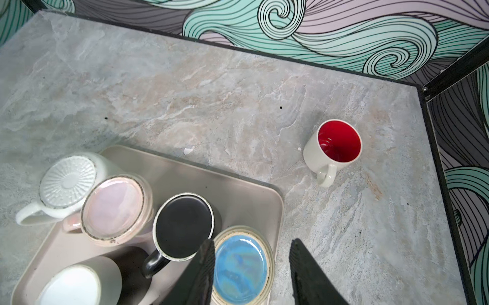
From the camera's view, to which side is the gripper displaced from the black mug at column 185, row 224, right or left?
right

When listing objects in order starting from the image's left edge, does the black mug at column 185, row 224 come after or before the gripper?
before

